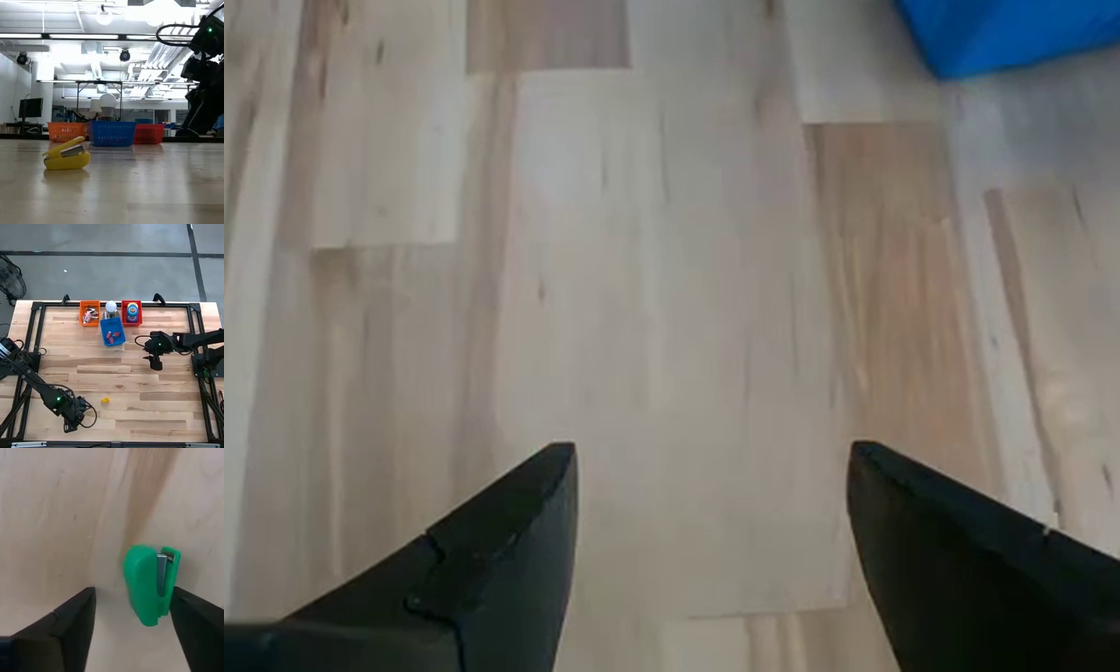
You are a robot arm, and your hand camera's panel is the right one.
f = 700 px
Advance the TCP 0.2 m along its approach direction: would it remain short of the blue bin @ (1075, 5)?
No.
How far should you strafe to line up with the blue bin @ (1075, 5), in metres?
right: 0.089
